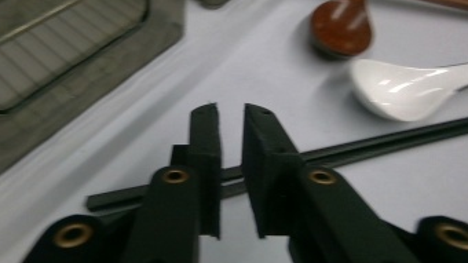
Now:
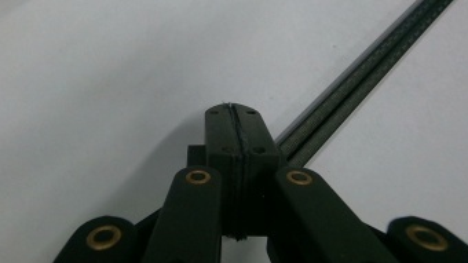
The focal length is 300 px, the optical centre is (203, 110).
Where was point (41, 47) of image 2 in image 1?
out of view
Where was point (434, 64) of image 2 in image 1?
out of view
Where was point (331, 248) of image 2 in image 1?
on the gripper
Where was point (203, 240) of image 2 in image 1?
on the gripper
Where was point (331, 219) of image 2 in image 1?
on the gripper
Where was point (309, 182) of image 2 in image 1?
on the gripper
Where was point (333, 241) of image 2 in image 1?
on the gripper
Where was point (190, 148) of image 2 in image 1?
on the gripper
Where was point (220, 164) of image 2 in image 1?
on the gripper
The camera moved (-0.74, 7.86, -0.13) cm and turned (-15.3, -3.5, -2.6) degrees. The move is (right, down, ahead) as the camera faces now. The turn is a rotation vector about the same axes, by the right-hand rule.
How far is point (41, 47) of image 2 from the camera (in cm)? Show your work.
Match in image 1: out of view, so can't triangulate
Depth ≈ 12.7 cm
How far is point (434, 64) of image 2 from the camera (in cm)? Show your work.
Match in image 1: out of view, so can't triangulate
Depth ≈ 13.1 cm
